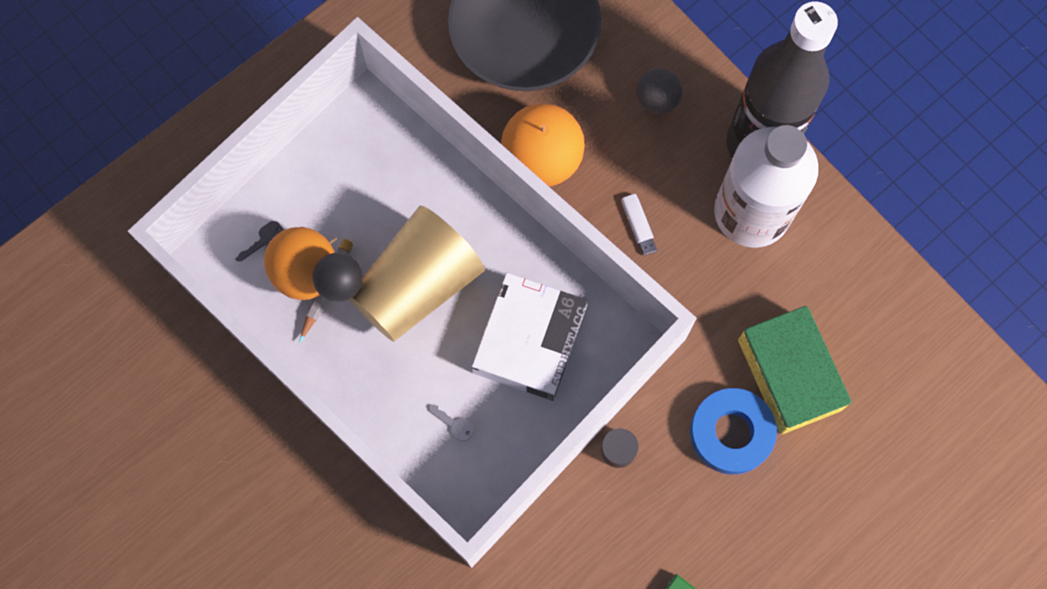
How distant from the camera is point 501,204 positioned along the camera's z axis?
114.8 cm

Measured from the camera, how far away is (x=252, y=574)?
106.9 cm

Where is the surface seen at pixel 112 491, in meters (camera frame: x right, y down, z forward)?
(-0.337, 0.161, 1.087)

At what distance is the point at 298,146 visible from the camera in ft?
3.812

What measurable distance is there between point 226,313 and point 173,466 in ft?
0.473

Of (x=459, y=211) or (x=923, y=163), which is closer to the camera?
(x=459, y=211)

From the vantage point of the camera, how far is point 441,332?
3.669 feet

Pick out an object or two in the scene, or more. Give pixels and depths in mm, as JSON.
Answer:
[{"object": "sponge", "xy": [793, 370], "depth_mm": 1075}, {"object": "USB stick", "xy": [639, 224], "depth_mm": 1137}]

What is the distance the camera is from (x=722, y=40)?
6.532 feet

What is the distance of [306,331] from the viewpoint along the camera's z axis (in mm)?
1111

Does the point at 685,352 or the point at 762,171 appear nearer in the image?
the point at 762,171

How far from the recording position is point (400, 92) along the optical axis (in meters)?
1.157

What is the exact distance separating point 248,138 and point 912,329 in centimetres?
57.9

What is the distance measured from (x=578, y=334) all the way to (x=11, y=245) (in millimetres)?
494

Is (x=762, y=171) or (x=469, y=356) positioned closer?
(x=762, y=171)

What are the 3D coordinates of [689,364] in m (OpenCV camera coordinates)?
(0.140, 0.059, 1.114)

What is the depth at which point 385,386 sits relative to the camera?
110.6 cm

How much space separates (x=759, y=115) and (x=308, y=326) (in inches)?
16.08
